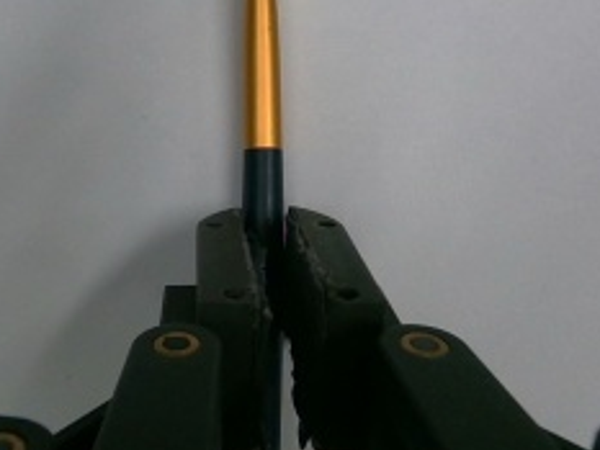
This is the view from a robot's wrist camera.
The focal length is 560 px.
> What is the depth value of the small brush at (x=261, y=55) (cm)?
~10.0 centimetres
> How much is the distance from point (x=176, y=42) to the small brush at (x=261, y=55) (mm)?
~21 millimetres
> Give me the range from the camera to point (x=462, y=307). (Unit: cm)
~12.0 centimetres
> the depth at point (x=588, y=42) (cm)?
~12.7 centimetres
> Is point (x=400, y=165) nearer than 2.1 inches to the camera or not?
No
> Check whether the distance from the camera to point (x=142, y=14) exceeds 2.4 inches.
Yes
